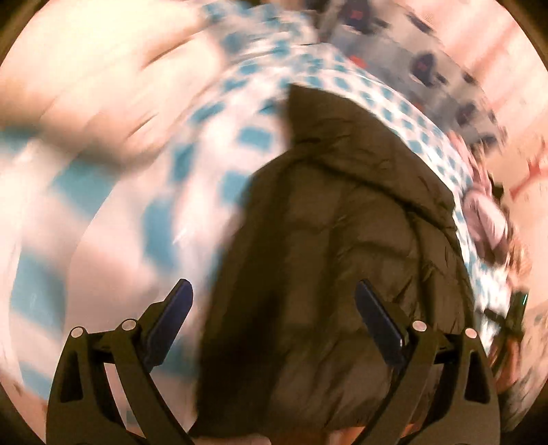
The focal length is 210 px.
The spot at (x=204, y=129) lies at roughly 25.4 centimeters from the camera.
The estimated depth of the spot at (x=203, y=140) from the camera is 24.2 centimeters.
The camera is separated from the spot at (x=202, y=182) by 21.3 centimeters.
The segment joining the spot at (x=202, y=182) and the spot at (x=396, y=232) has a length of 27.7 centimeters.
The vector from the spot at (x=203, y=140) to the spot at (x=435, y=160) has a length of 91.2 centimeters.
